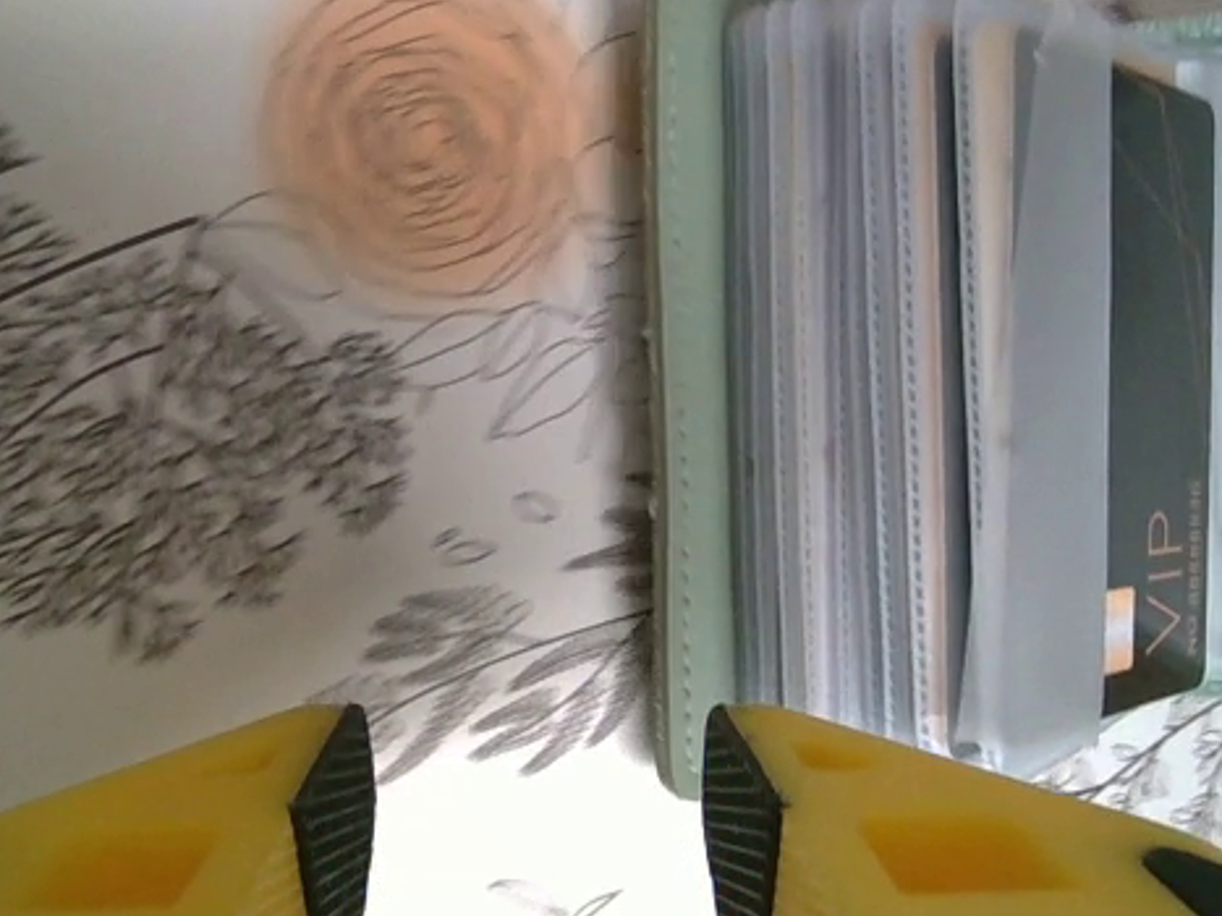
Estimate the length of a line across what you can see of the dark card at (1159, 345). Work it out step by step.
Actual size ≈ 8.5 cm
Edge pixels: (1154, 700), (1163, 85)
Apparent size = √((1163 − 1154)² + (700 − 85)²) = 615 px
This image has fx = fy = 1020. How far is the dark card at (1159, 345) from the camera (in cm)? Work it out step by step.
Distance = focal length × actual size ÷ apparent size = 1020 × 8.5 ÷ 615 = 14.1 cm
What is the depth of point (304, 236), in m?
0.116
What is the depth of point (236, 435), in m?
0.114
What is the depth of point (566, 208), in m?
0.128
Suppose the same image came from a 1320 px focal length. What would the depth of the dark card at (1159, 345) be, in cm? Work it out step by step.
Distance = focal length × actual size ÷ apparent size = 1320 × 8.5 ÷ 615 = 18.2 cm
